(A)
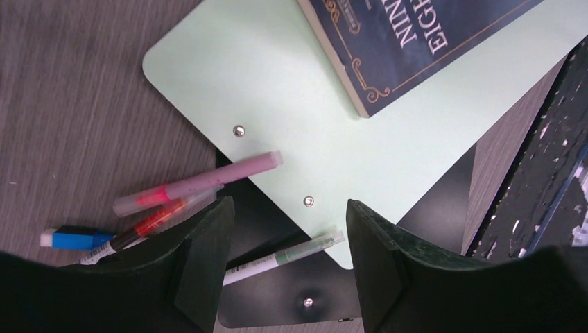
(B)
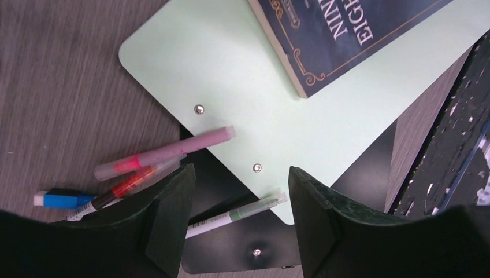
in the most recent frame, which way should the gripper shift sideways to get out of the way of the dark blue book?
left
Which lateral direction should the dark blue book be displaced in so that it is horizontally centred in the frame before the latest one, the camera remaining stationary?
left
